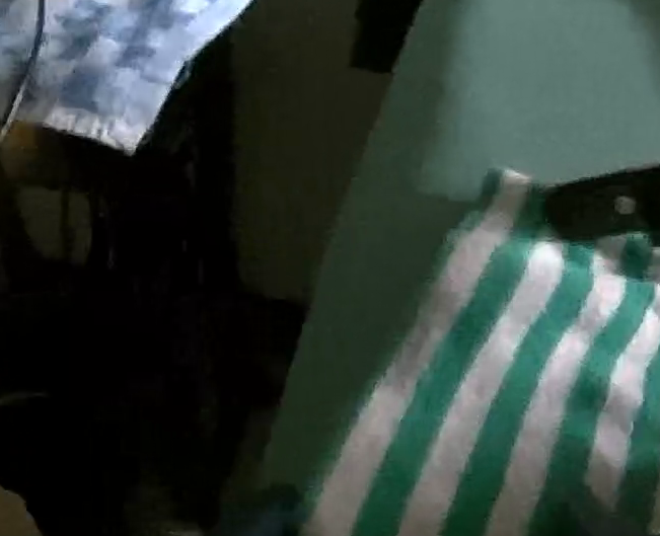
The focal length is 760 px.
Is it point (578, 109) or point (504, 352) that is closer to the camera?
point (504, 352)

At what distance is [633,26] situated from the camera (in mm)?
377

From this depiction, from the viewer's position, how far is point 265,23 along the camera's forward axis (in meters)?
0.838

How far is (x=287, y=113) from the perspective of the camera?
36.00 inches

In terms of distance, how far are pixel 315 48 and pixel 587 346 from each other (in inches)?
28.24

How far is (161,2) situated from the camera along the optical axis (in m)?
0.391

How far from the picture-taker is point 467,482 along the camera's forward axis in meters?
0.161

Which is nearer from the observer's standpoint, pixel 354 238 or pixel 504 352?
pixel 504 352

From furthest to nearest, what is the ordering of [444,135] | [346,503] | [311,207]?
[311,207] → [444,135] → [346,503]

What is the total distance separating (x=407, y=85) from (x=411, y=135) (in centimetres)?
4.5

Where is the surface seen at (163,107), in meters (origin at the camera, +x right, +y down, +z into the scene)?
(-0.080, -0.076, 0.350)

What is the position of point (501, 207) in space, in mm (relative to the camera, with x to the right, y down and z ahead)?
(52, -19, 228)

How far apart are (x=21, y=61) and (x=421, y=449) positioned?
29.1cm

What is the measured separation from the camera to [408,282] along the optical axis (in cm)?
22.3

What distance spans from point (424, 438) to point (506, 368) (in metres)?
0.030

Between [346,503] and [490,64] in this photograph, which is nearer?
[346,503]

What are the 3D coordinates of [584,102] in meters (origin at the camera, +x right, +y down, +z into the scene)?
(0.107, -0.072, 0.308)

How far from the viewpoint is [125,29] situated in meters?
0.366

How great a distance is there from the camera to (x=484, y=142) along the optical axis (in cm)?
27.8

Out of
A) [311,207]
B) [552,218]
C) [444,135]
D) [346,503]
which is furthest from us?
[311,207]

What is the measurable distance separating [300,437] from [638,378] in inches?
3.48

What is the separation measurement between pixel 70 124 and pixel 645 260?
252mm

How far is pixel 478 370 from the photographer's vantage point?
0.184 m
